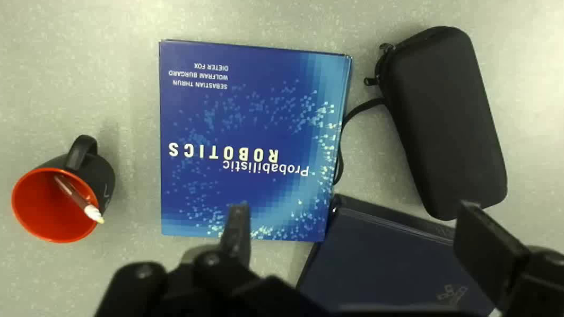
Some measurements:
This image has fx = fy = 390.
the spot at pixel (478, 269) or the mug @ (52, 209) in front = spot at pixel (478, 269)
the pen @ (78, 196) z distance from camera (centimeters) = 42.7
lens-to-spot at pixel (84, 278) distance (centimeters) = 53.5
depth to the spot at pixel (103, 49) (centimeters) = 44.1
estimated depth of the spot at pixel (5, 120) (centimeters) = 46.0
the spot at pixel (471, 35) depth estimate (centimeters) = 45.6
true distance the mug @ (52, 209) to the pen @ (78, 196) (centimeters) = 6.1
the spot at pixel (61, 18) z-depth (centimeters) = 42.8
